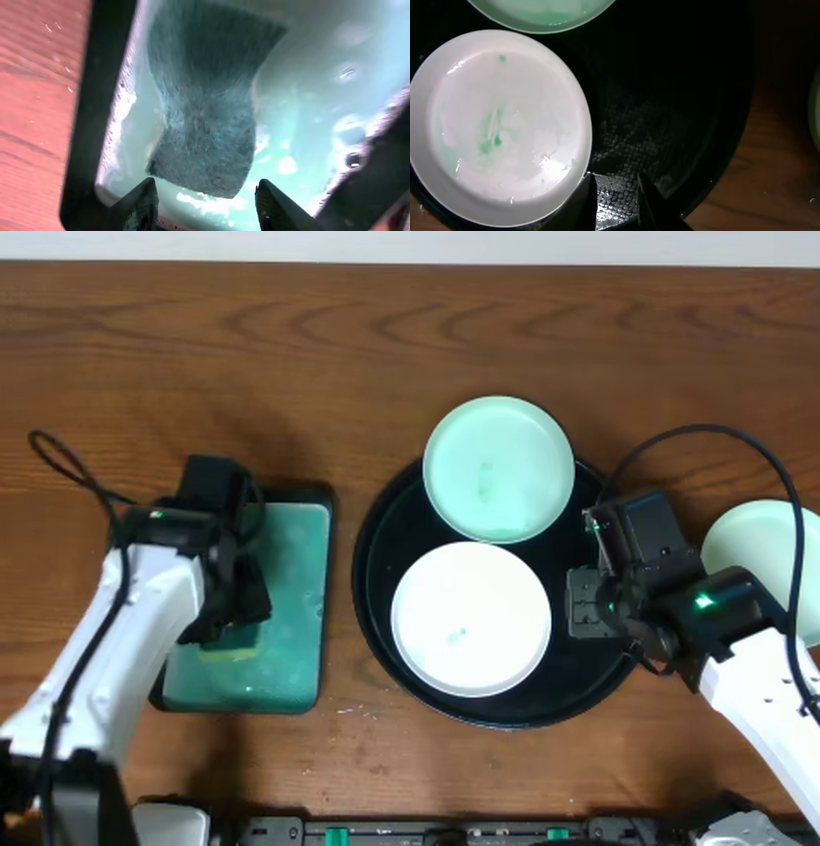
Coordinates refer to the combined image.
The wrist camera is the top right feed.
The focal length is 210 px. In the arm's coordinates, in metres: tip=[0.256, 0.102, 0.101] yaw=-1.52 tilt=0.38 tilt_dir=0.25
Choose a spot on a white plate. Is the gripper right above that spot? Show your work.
White plate: at (499, 122)
Where the gripper would land: (622, 144)
Gap right in the image ≈ -0.122 m
Gap up in the image ≈ 0.020 m
Image right, in the arm's axes = (cos(yaw), sin(yaw)) = (cos(-1.52), sin(-1.52)) = (0.051, -0.999)
Image up, in the arm's axes = (-sin(yaw), cos(yaw)) = (0.999, 0.051)
Move = gap right × image right + gap up × image up = -0.122 × (0.051, -0.999) + 0.020 × (0.999, 0.051) = (0.014, 0.123) m
Goal = tip + move = (0.256, 0.102) + (0.014, 0.123) = (0.270, 0.225) m
Length of the move = √(0.014² + 0.123²) = 0.124 m
Lined up (within 0.02 m)? 0.124 ≥ 0.02, so no
